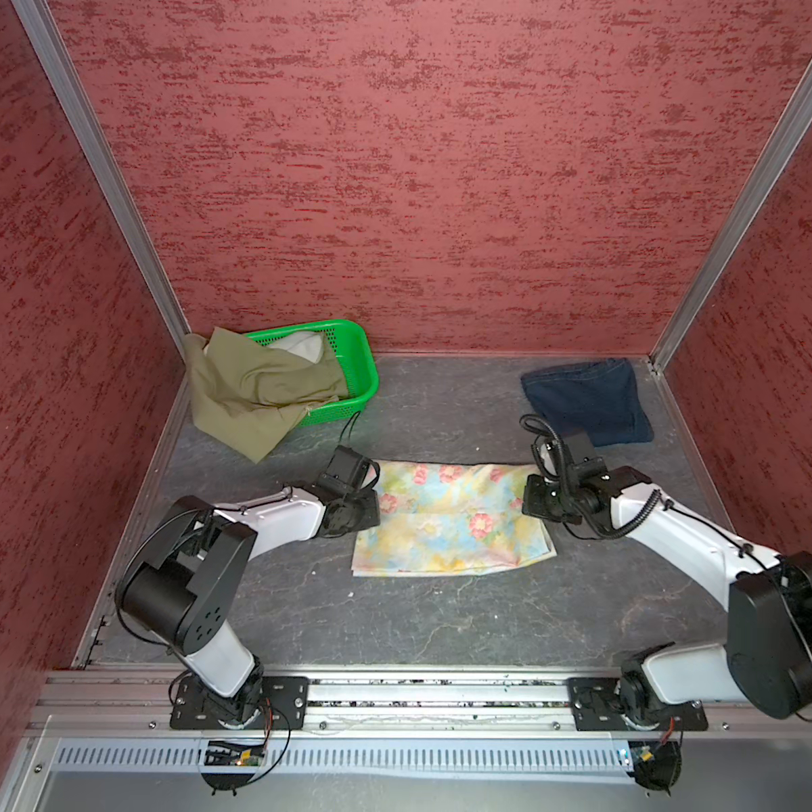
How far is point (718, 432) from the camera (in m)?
1.056
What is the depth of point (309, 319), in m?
1.180
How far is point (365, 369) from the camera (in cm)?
110.0
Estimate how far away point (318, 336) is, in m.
1.142
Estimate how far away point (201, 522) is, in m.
0.524
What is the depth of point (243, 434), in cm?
97.9
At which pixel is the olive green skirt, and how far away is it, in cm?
(248, 394), 114.1 cm
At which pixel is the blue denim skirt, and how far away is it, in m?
(612, 399), 1.110 m
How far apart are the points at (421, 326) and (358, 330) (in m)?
0.152
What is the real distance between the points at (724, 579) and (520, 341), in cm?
83.0
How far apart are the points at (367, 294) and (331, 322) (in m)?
0.116
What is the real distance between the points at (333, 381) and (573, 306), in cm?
59.7
